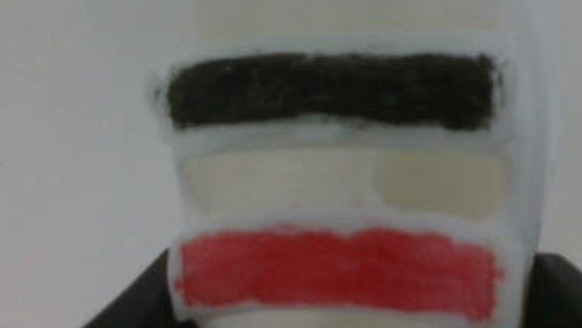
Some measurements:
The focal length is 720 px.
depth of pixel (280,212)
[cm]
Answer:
Around 9.4 cm.
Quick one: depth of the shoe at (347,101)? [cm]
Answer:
Looks like 9.4 cm.
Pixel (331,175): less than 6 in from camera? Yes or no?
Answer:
Yes
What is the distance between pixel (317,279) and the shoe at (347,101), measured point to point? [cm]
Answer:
It's about 2.3 cm.
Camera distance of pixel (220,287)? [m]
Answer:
Around 0.096 m.
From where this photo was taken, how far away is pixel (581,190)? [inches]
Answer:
Looks like 8.9 in.
